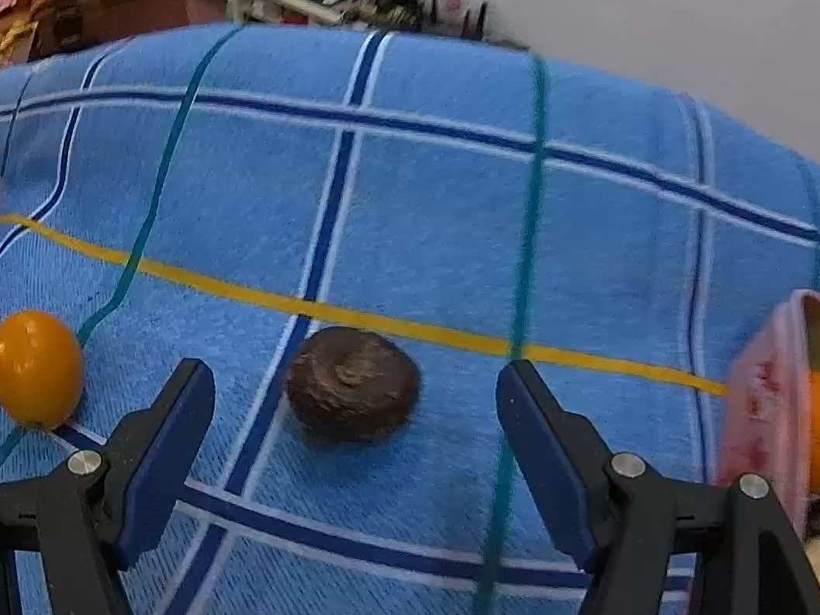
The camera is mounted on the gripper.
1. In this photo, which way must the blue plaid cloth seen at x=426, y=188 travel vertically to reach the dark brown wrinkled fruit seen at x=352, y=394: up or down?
Down.
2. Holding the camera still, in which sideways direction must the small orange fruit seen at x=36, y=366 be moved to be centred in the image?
Right.
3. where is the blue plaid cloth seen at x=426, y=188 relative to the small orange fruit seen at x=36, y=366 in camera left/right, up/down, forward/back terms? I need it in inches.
Right: 5.0 inches, up: 2.3 inches and forward: 2.6 inches.
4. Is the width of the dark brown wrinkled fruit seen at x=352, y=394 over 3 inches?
No.
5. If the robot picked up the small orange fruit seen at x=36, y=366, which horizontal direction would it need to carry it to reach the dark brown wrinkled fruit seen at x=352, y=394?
Right.
